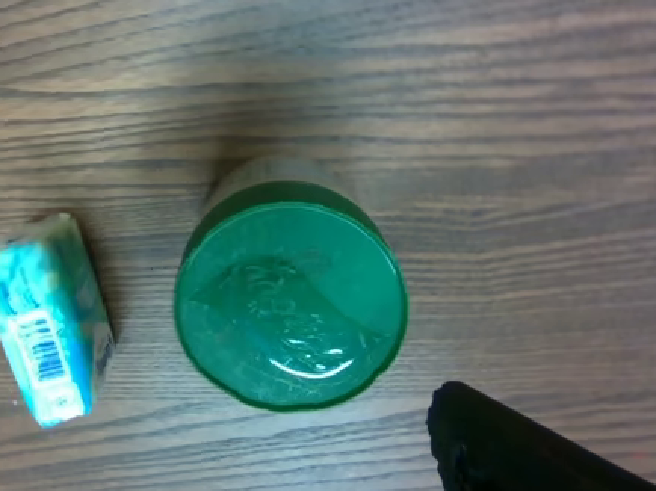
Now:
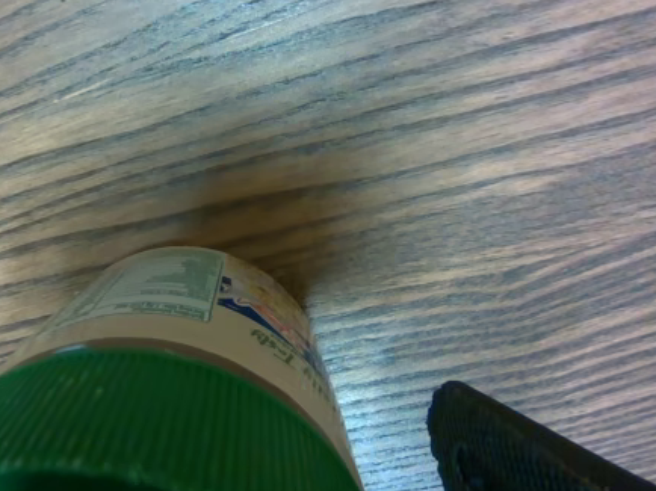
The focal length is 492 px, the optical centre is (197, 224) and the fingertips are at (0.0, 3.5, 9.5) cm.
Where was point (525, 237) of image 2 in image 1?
[489, 193]
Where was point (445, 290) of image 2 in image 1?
[438, 214]
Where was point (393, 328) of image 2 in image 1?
[402, 230]
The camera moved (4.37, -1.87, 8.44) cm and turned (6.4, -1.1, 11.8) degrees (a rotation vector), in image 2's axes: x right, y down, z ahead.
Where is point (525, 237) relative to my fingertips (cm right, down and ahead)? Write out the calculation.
Match in image 1: (489, 193)
Lens distortion: small
Without the rotation = (489, 193) rotated by (-6.4, 1.1, -11.8) degrees = (493, 187)
Shift in y = 187 − 237 = -50 px
Pixels from centre = 187 − 224 = -37 px
Depth = (focal length × move down − pixels from centre × move ahead) / shift = (492 × (-1.87) − (-37) × 8.44) / (-50) = (-920.04 − (-312.28)) / (-50) = -607.76 / (-50) = 12.2 cm
Right of the camera = (x − centre x) × depth / focal length = (525 − 197) × 12.2 / 492 = 8.1 cm
Down from the camera = (y − centre y) × depth / focal length = (237 − 224) × 12.2 / 492 = 0.3 cm
Offset = (right, down, depth) − fingertips = (8.1, 0.3, 12.2) − (0.0, 3.5, 9.5) = (8.1, -3.2, 2.7) cm
Between the fingers? no
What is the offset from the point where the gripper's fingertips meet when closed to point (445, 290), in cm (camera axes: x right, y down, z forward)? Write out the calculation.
Match in image 1: (438, 214)
Lens distortion: small
Without the rotation = (438, 214) rotated by (-6.4, 1.1, -11.8) degrees = (448, 218)
Shift in y = 218 − 290 = -72 px
Pixels from centre = 218 − 224 = -6 px
Depth = (focal length × move down − pixels from centre × move ahead) / shift = (492 × (-1.87) − (-6) × 8.44) / (-72) = (-920.04 − (-50.64)) / (-72) = -869.4 / (-72) = 12.1 cm
Right of the camera = (x − centre x) × depth / focal length = (445 − 197) × 12.1 / 492 = 6.1 cm
Down from the camera = (y − centre y) × depth / focal length = (290 − 224) × 12.1 / 492 = 1.6 cm
Offset = (right, down, depth) − fingertips = (6.1, 1.6, 12.1) − (0.0, 3.5, 9.5) = (6.1, -1.9, 2.6) cm
Between the fingers? no
